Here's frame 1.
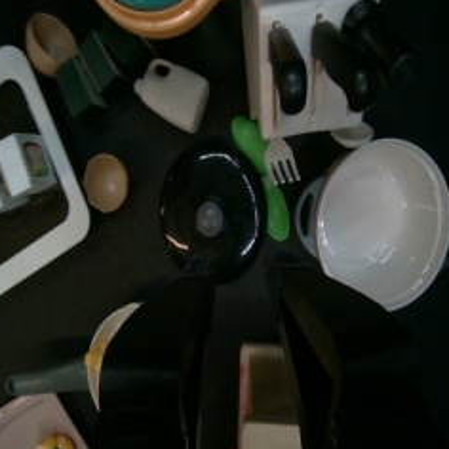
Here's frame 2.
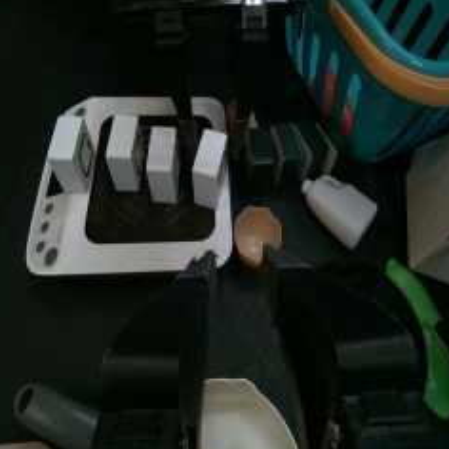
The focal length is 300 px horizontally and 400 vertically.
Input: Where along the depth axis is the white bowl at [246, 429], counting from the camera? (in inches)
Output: 8.6
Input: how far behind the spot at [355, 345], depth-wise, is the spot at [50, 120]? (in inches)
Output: 10.7
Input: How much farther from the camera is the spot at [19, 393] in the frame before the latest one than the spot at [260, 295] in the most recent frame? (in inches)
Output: 1.7
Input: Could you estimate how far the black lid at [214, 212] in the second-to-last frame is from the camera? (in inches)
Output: 11.5
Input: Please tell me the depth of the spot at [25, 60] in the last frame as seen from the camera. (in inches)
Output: 15.1
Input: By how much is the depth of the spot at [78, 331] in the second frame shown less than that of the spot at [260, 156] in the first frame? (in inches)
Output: 1.9
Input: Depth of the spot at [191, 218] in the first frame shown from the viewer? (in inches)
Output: 12.2
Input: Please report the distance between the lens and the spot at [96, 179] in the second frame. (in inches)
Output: 10.9
